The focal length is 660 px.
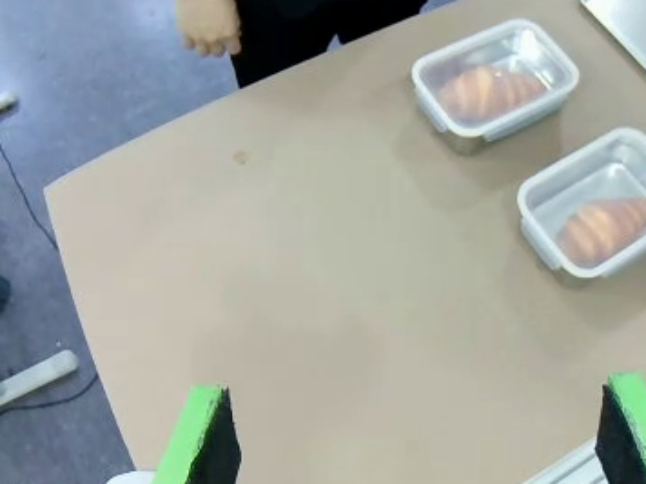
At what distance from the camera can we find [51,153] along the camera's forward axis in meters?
1.991

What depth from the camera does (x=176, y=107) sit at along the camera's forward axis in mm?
2001

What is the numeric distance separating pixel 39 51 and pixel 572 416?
2.204 m

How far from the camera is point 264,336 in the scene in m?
0.715

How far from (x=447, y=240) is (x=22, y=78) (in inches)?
76.68

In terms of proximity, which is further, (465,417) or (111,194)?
(111,194)

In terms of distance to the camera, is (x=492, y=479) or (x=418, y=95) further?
(x=418, y=95)

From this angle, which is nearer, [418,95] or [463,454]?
[463,454]

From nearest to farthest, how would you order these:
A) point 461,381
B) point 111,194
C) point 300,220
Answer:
point 461,381 < point 300,220 < point 111,194

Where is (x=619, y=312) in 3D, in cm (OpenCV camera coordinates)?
(32.6, 8.1, 67.6)

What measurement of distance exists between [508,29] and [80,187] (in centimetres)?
59.6

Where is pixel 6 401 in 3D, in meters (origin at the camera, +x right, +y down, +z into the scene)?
(-0.879, 0.436, 1.638)

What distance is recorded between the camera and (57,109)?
206.3 cm

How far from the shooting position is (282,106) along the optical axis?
0.844m

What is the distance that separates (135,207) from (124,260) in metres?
0.071

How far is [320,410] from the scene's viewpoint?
67.3 centimetres

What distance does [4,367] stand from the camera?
171.4cm

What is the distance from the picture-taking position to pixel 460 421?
2.132ft

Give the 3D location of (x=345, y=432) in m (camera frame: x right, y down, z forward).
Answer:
(0.020, 0.196, 0.660)

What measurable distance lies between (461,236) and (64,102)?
1743mm

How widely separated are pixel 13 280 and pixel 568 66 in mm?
1663

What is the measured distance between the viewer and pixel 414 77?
0.775 meters

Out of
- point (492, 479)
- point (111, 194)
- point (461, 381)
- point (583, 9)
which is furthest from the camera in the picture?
point (583, 9)
